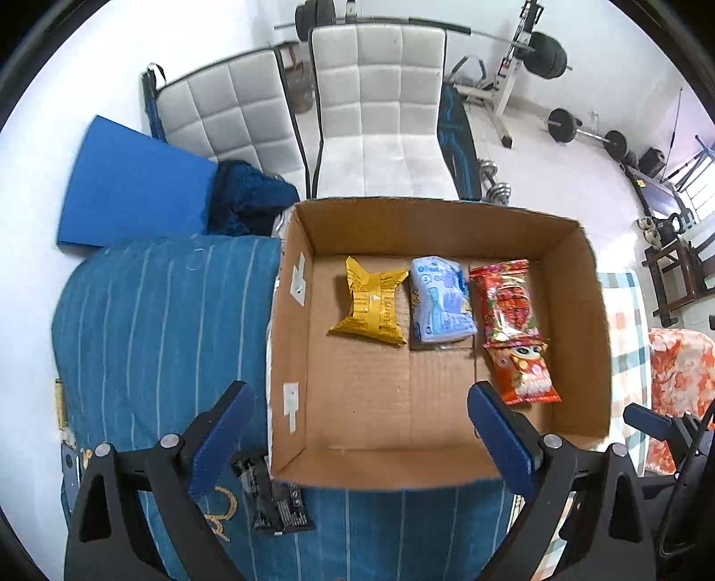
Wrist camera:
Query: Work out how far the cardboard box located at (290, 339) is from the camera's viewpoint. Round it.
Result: ~0.27m.
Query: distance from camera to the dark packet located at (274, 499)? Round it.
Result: ~0.26m.
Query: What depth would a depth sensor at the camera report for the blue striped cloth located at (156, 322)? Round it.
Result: ~0.33m.
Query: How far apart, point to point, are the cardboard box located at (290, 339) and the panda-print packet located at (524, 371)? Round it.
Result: ~0.26m.
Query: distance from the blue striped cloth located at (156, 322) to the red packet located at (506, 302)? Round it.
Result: ~0.48m.
